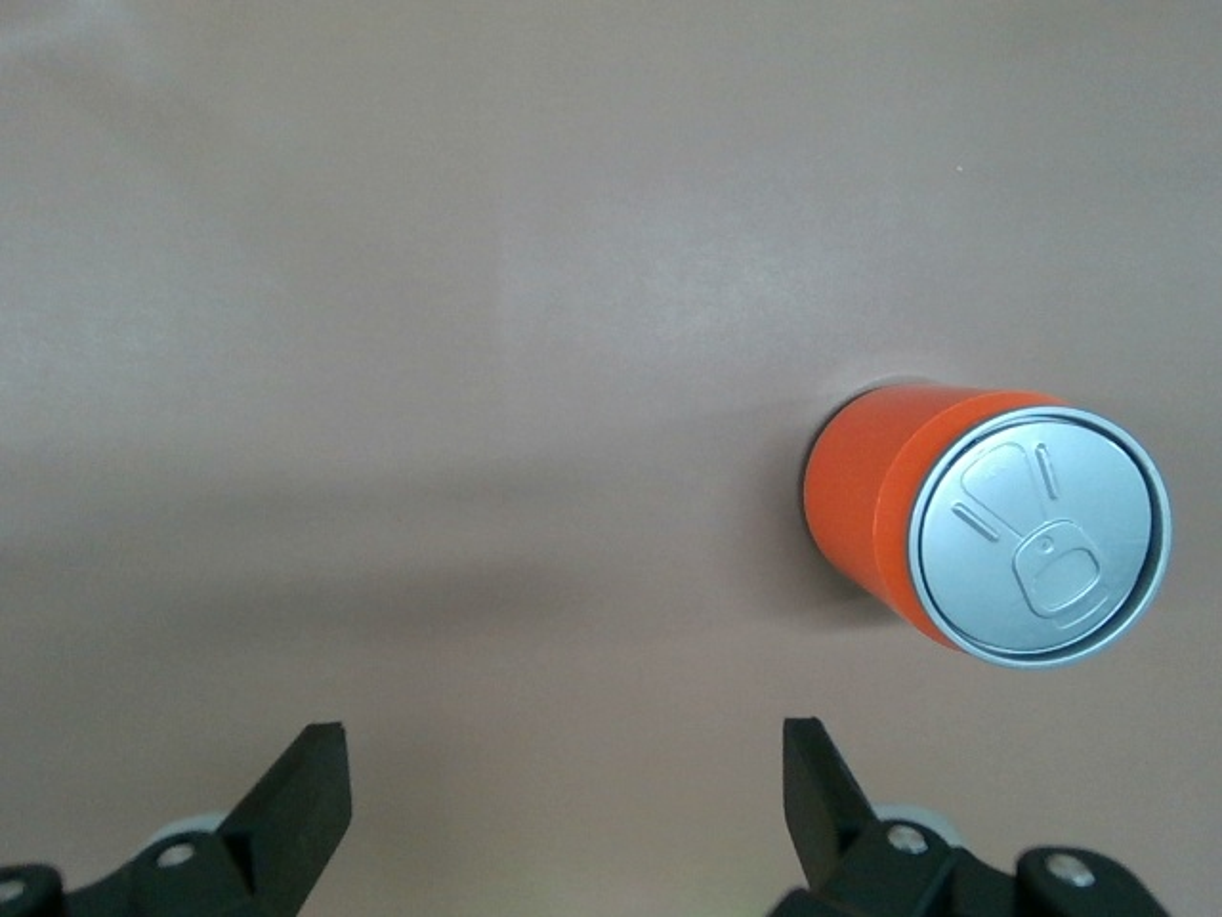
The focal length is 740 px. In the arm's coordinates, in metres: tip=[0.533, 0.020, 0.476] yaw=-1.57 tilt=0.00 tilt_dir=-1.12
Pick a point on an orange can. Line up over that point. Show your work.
Orange can: pixel (1003, 516)
Spot straight below the gripper: (596, 466)
Error right in the image ~ 0.256 m
Error up in the image ~ -0.010 m
Image right, in the arm's axes = (cos(yaw), sin(yaw)) = (cos(-1.57), sin(-1.57)) = (0.001, -1.000)
Image up, in the arm's axes = (-sin(yaw), cos(yaw)) = (1.000, 0.001)
Move = error right * image right + error up * image up = 0.256 * (0.001, -1.000) + (-0.010) * (1.000, 0.001) = (-0.010, -0.256) m
Target = tip + move = (0.533, 0.020) + (-0.010, -0.256) = (0.523, -0.236) m
Distance to move = sqrt((-0.010)**2 + (-0.256)**2) = 0.256 m
Lined up before moving (within 0.02 m)? 0.256 >= 0.02, so no
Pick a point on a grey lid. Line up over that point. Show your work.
Grey lid: pixel (1041, 514)
Spot straight below the gripper: (596, 466)
Error right in the image ~ 0.280 m
Error up in the image ~ -0.010 m
Image right, in the arm's axes = (cos(yaw), sin(yaw)) = (cos(-1.57), sin(-1.57)) = (0.001, -1.000)
Image up, in the arm's axes = (-sin(yaw), cos(yaw)) = (1.000, 0.001)
Move = error right * image right + error up * image up = 0.280 * (0.001, -1.000) + (-0.010) * (1.000, 0.001) = (-0.010, -0.280) m
Target = tip + move = (0.533, 0.020) + (-0.010, -0.280) = (0.523, -0.260) m
Distance to move = sqrt((-0.010)**2 + (-0.280)**2) = 0.280 m
Lined up before moving (within 0.02 m)? 0.280 >= 0.02, so no
